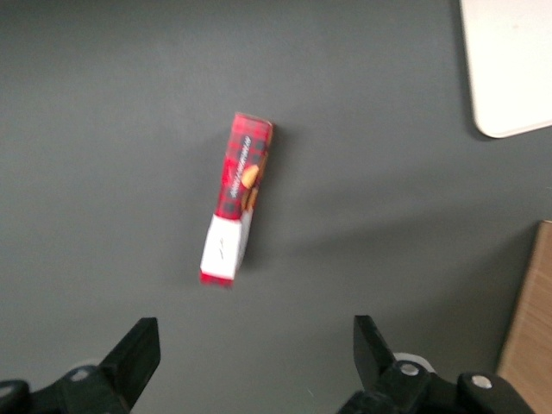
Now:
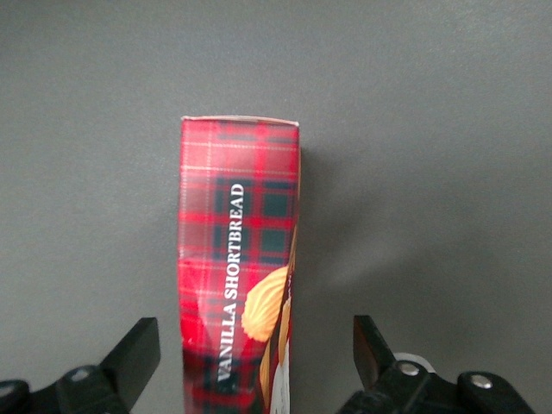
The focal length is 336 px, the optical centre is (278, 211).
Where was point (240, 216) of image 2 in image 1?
[247, 148]
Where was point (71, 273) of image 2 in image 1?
[158, 159]
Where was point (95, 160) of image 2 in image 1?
[179, 109]
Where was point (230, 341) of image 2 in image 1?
[236, 183]
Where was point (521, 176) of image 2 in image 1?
[366, 158]
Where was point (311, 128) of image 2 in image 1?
[281, 117]
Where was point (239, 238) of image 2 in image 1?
[245, 153]
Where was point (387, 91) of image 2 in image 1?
[318, 108]
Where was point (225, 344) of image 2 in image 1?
[234, 183]
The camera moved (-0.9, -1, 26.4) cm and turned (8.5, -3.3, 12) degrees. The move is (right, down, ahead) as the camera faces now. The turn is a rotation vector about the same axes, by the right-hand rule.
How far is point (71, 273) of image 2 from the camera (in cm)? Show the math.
Match in image 1: (158, 159)
Lens distortion: small
Corrected for the turn = (158, 159) rotated by (-8.5, 3.3, -12) degrees = (177, 233)
Parallax in x = 177 - 71 = 106 px
Pixels from centre = 177 - 278 = -101 px
Depth = (focal length * move right - pixels from centre * move ahead) / parallax = (336 * (-0.9) - (-101) * 26.4) / 106 = (-302.4 - (-2666.4)) / 106 = 2364 / 106 = 22.3 cm
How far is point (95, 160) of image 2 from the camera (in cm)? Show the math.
Match in image 1: (179, 109)
Lens distortion: small
Corrected for the turn = (179, 109) rotated by (-8.5, 3.3, -12) degrees = (189, 182)
Parallax in x = 189 - 95 = 94 px
Pixels from centre = 189 - 278 = -89 px
Depth = (focal length * move right - pixels from centre * move ahead) / parallax = (336 * (-0.9) - (-89) * 26.4) / 94 = (-302.4 - (-2349.6)) / 94 = 2047.2 / 94 = 21.8 cm
